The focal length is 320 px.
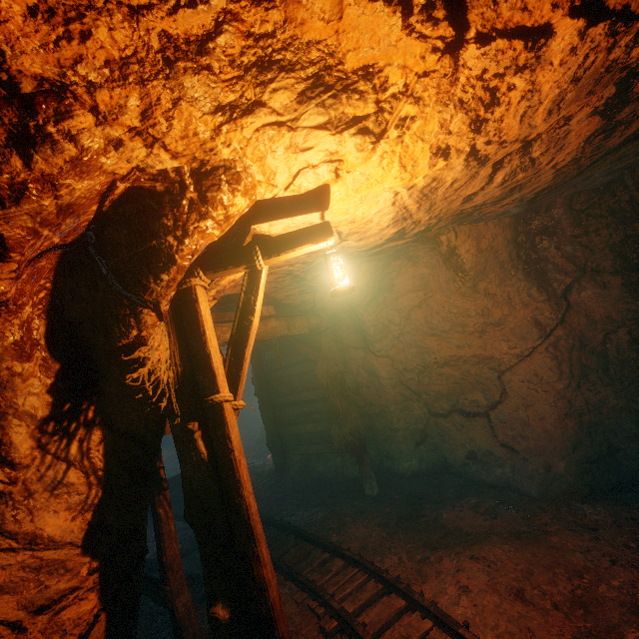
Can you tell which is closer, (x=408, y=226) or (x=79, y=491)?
(x=79, y=491)

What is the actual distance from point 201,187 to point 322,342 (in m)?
5.26

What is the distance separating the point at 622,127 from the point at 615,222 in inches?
89.2

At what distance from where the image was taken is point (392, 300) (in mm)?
6625

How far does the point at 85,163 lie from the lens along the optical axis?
1.65 meters

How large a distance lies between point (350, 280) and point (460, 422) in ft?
11.8

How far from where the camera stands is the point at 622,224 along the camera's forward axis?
479 centimetres

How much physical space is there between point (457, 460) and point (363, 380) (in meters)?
2.46

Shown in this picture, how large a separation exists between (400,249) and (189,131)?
4487 millimetres

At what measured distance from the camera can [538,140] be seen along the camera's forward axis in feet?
10.1

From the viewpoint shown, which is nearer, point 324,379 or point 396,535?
point 396,535

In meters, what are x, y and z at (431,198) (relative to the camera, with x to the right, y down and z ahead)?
(1.24, -1.34, 3.52)

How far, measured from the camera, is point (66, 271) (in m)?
2.23

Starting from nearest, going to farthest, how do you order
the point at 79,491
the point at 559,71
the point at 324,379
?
1. the point at 559,71
2. the point at 79,491
3. the point at 324,379

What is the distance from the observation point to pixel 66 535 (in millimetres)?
2207

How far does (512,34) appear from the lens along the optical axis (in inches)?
70.2

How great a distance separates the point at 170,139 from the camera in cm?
179

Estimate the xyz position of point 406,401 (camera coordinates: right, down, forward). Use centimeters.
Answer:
(191, 180, 700)

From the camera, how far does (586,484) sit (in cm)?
480

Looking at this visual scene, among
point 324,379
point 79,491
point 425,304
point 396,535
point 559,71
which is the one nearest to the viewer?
point 559,71

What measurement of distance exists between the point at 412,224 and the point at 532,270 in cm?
275

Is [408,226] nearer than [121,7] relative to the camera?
No

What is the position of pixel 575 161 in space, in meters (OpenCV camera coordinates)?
(2.90, -1.79, 3.62)
